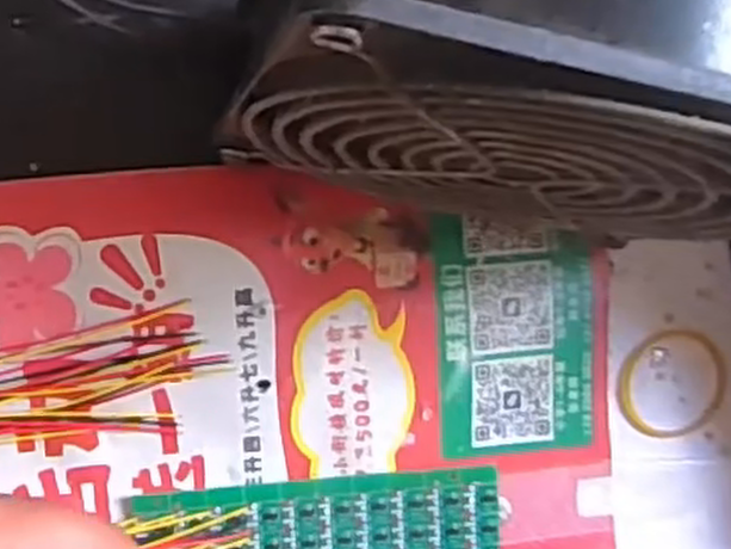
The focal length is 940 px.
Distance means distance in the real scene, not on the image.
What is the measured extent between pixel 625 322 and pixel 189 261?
0.407 feet

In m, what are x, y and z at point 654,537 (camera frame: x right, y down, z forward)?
(0.081, 0.076, 0.284)

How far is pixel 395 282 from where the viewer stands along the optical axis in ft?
0.86

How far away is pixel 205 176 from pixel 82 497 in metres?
0.09

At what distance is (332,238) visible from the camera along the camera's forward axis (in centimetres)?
25.8

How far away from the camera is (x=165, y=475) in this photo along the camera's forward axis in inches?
9.69

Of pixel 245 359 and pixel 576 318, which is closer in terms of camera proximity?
pixel 245 359

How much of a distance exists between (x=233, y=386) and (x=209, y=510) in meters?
0.03

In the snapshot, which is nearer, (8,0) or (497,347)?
(8,0)

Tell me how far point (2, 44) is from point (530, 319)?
15.9 centimetres

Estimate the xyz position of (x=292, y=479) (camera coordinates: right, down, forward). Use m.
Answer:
(-0.020, 0.056, 0.256)

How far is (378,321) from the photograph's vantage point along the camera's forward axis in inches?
10.23

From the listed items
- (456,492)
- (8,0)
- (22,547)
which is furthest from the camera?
(456,492)

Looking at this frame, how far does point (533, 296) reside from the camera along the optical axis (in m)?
0.27

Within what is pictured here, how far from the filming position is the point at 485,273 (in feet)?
0.88

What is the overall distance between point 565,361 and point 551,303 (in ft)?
0.06

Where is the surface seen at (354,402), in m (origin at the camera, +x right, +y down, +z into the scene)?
(-0.003, 0.035, 0.260)

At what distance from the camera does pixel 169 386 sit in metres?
0.24

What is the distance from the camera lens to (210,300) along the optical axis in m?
0.24

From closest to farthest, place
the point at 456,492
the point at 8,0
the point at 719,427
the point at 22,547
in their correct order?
the point at 22,547 < the point at 8,0 < the point at 456,492 < the point at 719,427

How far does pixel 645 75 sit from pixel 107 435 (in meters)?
0.16

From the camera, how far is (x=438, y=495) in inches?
10.32

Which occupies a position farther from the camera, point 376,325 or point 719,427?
point 719,427
